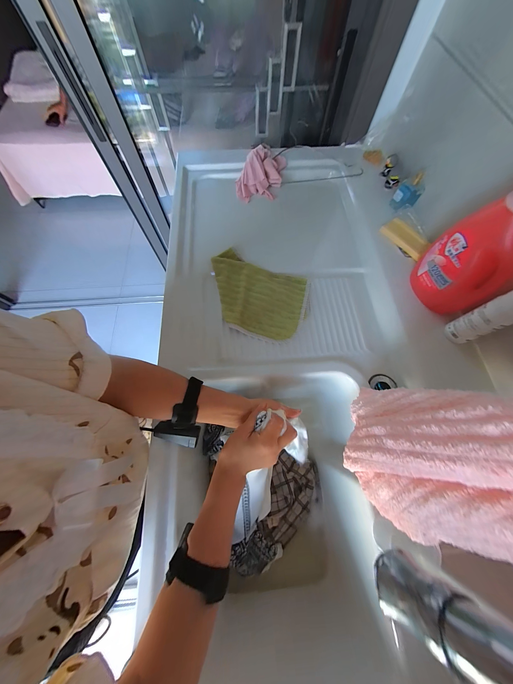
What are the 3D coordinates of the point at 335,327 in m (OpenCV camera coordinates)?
(0.208, -0.039, 0.569)

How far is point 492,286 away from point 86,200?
7.646ft

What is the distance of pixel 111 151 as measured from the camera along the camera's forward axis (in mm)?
716

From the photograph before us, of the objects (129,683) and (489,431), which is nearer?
(489,431)

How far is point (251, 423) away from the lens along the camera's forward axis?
0.335m

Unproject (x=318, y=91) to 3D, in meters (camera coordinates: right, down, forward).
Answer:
(0.169, -0.686, 0.593)

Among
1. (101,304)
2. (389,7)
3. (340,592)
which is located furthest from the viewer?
(101,304)

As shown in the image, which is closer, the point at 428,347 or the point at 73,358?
the point at 73,358

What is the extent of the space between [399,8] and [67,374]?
926 mm

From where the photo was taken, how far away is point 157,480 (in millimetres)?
370

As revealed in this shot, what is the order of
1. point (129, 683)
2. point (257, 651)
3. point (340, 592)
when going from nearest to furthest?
point (129, 683)
point (257, 651)
point (340, 592)

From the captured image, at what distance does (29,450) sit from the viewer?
0.592ft

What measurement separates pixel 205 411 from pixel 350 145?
86.1cm

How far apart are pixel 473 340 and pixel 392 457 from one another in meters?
0.351

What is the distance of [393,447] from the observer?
0.252 m

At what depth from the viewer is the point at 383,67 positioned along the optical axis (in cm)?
54.6

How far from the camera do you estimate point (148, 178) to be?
785mm

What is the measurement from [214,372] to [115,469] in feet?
0.700

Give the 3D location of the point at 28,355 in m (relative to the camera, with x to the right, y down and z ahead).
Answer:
(-0.198, 0.011, 0.188)

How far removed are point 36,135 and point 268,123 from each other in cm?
159.0

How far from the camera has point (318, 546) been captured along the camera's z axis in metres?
0.495

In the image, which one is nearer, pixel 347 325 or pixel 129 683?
pixel 129 683

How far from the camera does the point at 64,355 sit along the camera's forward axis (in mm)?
221
